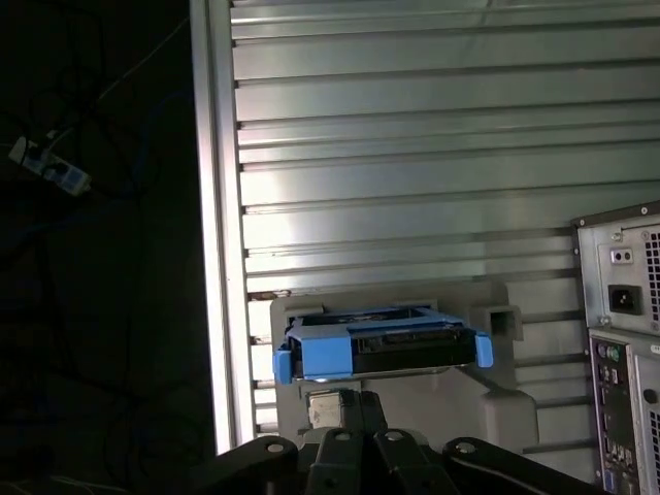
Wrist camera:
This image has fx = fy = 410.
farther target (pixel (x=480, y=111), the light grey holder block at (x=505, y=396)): pixel (x=480, y=111)
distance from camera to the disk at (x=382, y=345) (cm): 22
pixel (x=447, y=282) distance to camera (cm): 38
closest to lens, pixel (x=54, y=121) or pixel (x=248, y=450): pixel (x=248, y=450)
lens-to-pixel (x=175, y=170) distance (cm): 121
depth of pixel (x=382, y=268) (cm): 38
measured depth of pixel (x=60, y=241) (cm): 118
